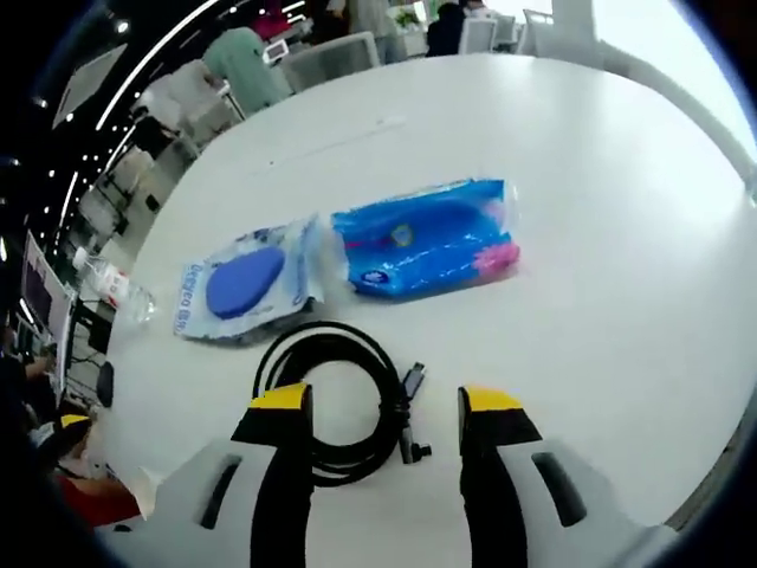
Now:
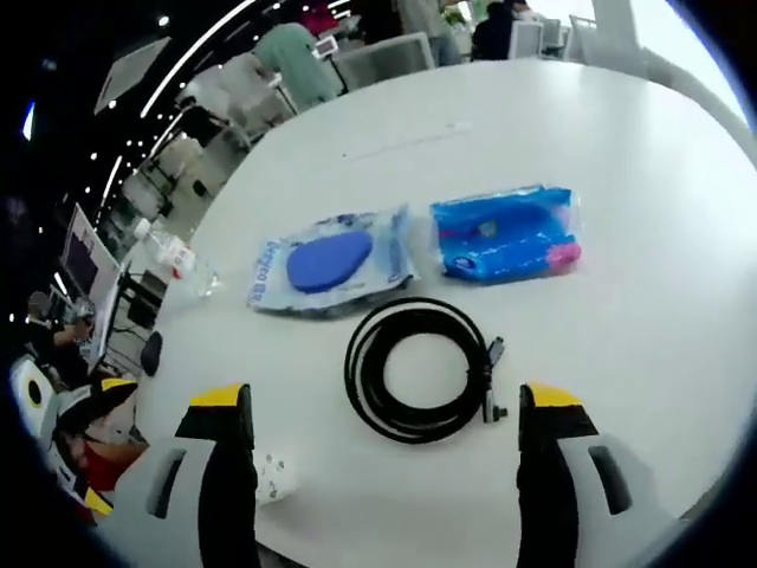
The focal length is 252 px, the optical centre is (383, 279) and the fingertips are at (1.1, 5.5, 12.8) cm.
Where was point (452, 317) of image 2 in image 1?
[357, 343]
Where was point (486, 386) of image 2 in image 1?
[403, 423]
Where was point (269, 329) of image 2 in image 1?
[194, 358]
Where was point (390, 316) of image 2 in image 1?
[298, 343]
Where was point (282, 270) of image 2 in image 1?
[202, 294]
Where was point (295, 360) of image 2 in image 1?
[217, 391]
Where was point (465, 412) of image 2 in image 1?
[381, 451]
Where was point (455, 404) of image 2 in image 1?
[371, 441]
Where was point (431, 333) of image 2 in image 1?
[340, 360]
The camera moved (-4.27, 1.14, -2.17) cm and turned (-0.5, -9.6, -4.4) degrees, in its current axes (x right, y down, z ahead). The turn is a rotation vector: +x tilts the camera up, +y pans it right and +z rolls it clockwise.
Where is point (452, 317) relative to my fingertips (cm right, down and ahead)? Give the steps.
Same point in image 1: (357, 343)
Lens distortion: small
Without the rotation = (357, 343) rotated by (0.5, 9.6, 4.4) degrees = (395, 340)
Shift in x = 395 − 452 = -57 px
Pixels from centre = 395 − 383 = 12 px
Depth = (focal length × move right − pixels from centre × move ahead) ÷ shift = (252 × (-4.27) − 12 × (-2.17)) ÷ (-57) = (-1076.04 − (-26.04)) ÷ (-57) = -1050 ÷ (-57) = 18.4 cm
Right of the camera ≈ 5.2 cm
Down from the camera ≈ 2.9 cm
Offset = (right, down, depth) − fingertips = (5.2, 2.9, 18.4) − (1.1, 5.5, 12.8) = (4.1, -2.6, 5.6) cm
Would closing now pinch that exact spot? no
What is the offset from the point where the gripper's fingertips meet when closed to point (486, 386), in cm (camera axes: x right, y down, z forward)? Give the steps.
Same point in image 1: (403, 423)
Lens distortion: too large to triangulate
Depth by eye ≈ 14.3 cm
Right of the camera ≈ 6.7 cm
Down from the camera ≈ 6.9 cm
Offset = (right, down, depth) − fingertips = (6.7, 6.9, 14.3) − (1.1, 5.5, 12.8) = (5.6, 1.4, 1.5) cm
Would closing now pinch that exact spot? no
